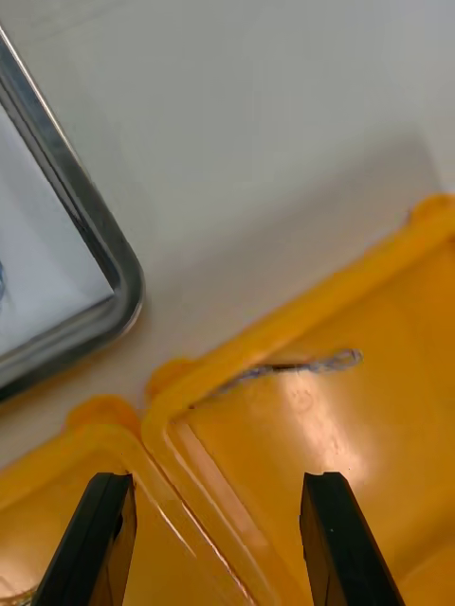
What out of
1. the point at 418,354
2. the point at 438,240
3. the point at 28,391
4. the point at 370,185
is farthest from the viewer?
the point at 418,354

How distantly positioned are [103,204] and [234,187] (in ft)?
0.30

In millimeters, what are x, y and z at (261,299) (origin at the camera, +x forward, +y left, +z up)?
(288, -32, 2)

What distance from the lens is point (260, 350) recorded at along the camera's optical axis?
22.1 centimetres

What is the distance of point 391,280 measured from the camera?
0.31 metres

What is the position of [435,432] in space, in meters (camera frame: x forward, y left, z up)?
(0.343, -0.200, -0.120)

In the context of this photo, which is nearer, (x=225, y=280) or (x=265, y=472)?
(x=225, y=280)

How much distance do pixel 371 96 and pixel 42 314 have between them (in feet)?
0.95

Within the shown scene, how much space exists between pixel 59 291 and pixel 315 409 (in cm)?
21.9

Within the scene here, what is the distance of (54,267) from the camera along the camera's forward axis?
0.819ft

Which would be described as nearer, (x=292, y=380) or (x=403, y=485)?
(x=292, y=380)

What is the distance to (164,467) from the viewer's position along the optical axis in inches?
8.58

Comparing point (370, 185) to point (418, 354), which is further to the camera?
point (418, 354)

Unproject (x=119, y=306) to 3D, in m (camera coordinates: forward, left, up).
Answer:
(0.242, 0.064, -0.002)

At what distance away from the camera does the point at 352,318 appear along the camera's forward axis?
12.04 inches

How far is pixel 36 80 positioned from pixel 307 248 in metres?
0.22

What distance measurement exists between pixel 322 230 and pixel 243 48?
0.14 m

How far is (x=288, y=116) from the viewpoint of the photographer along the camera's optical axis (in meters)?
0.27

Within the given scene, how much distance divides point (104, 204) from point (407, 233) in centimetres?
19.7

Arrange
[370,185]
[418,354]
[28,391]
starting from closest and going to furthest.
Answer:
[28,391], [370,185], [418,354]

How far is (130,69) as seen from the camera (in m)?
0.24

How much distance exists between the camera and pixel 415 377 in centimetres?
32.9

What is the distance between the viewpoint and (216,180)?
26.7cm
